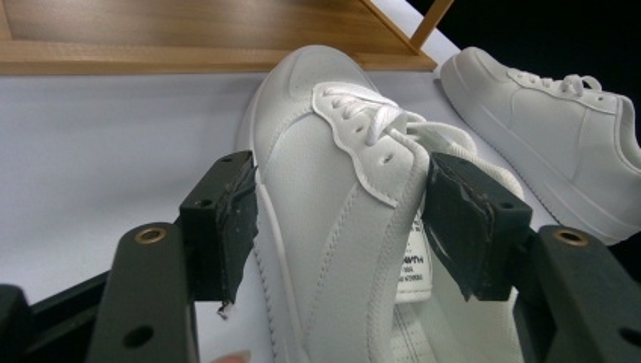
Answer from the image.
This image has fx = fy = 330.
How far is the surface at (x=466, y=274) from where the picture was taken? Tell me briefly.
8.4 cm, roughly.
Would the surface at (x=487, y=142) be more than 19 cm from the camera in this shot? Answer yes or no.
Yes.
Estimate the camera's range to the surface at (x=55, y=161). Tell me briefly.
The surface at (x=55, y=161) sits about 16.6 cm away.
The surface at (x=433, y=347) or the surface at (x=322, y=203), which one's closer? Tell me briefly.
The surface at (x=322, y=203) is nearer.
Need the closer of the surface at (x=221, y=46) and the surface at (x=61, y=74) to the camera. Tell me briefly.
The surface at (x=61, y=74) is in front.
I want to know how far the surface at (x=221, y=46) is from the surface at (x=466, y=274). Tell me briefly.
27.2 cm or so.
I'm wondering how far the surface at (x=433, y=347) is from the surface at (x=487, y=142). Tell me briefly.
It's about 30.7 cm.
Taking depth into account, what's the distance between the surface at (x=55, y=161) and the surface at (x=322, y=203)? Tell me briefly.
roughly 14.2 cm
